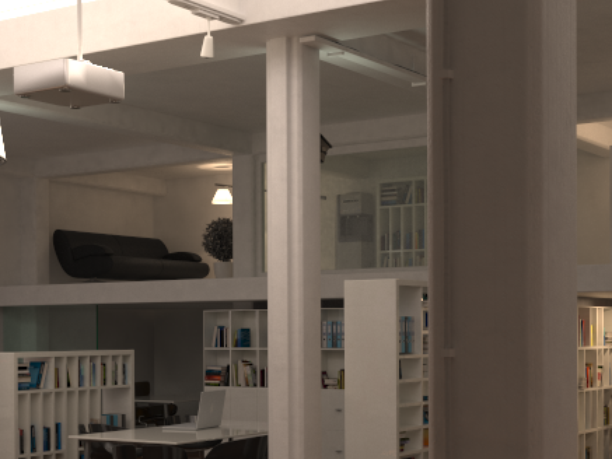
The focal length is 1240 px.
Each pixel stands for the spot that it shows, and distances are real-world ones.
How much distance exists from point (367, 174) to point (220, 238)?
3.23m

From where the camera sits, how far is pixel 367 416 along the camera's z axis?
13.4 meters

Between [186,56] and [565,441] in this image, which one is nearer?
[565,441]

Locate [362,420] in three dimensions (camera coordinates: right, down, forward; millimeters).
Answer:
(610, 2077, 13468)

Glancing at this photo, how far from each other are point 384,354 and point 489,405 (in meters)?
9.22

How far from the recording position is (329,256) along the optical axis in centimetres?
1944

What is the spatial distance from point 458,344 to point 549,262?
0.41 metres

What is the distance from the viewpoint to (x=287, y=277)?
1206 cm

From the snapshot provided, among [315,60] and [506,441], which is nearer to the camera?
[506,441]

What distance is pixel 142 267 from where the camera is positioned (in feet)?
75.6

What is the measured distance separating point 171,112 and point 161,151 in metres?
3.03

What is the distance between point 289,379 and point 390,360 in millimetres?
1731

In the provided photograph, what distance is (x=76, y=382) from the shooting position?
1607cm

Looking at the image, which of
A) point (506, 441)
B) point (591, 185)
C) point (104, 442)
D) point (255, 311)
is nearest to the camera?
point (506, 441)

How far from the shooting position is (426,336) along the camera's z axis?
1468 cm

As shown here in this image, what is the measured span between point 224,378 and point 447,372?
15.5 metres

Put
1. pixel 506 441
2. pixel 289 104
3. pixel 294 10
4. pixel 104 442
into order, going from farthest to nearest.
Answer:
pixel 104 442, pixel 289 104, pixel 294 10, pixel 506 441

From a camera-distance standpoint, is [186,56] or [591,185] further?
[591,185]

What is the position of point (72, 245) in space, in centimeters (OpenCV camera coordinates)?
(-434, 29, 2289)

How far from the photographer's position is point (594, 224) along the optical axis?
21.2 meters

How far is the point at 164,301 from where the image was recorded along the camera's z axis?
64.7ft

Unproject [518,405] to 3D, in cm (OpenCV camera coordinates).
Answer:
(70, 58, 414)

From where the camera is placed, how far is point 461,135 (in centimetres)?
432
